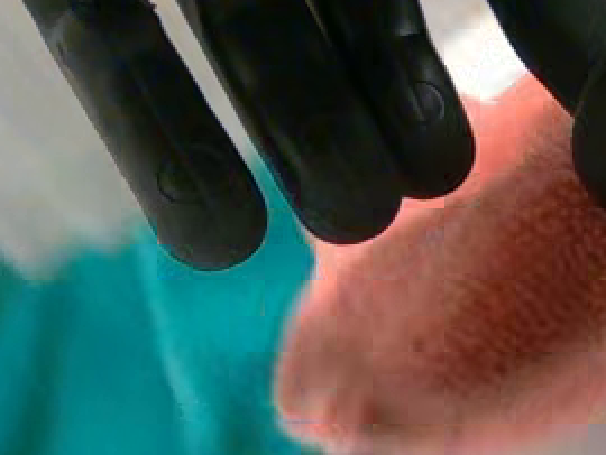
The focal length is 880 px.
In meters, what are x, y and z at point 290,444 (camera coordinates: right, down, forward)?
(-0.003, 0.067, 0.273)

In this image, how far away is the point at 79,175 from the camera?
65.1 cm

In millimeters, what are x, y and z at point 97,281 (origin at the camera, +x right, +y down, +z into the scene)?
(-87, 24, 400)

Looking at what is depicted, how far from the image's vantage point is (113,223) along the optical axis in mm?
663

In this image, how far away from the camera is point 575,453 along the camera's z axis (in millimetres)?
221

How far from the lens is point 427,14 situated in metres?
0.652

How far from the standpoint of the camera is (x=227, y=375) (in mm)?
308

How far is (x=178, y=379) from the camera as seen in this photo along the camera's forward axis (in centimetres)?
30.8

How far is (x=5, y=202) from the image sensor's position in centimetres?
64.9

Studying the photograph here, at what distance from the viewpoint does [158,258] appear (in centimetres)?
40.1

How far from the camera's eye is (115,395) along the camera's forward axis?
323mm

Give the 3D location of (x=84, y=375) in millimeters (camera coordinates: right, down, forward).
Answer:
(-80, 55, 342)
